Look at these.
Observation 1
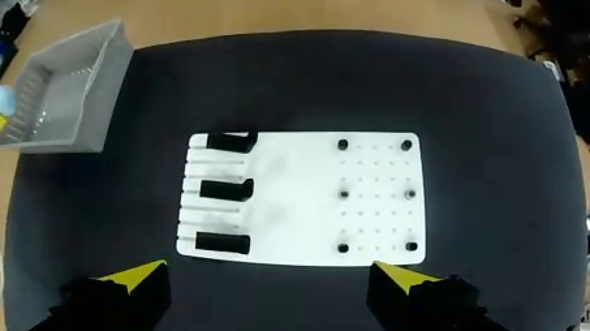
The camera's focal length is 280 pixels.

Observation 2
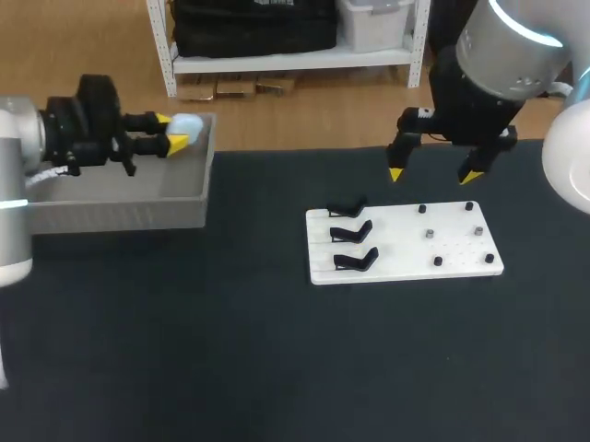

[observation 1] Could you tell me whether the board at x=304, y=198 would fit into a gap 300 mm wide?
Yes.
